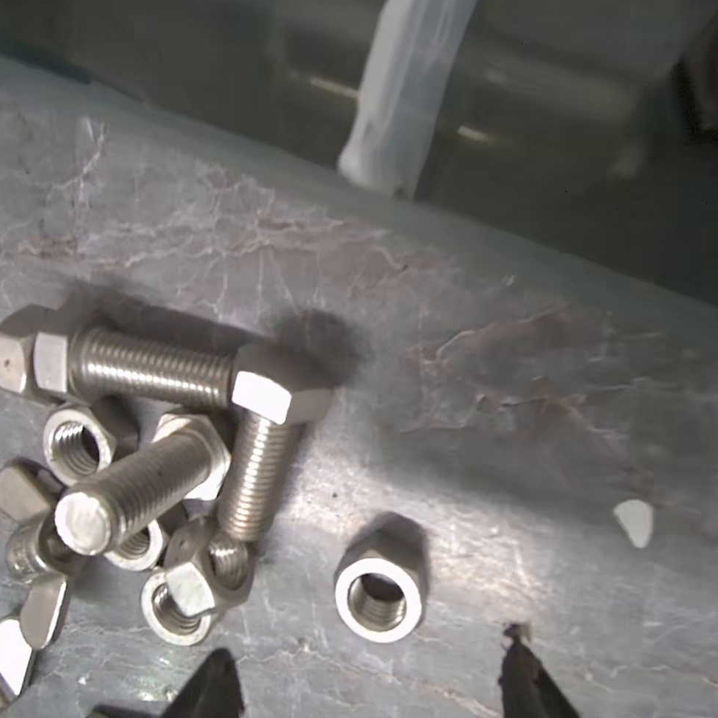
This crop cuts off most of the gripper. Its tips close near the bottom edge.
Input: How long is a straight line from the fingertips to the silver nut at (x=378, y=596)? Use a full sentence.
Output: The separation between the fingertips and the silver nut at (x=378, y=596) measures 54 millimeters.
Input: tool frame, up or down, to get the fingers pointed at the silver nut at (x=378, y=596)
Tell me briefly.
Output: The gripper should go down.
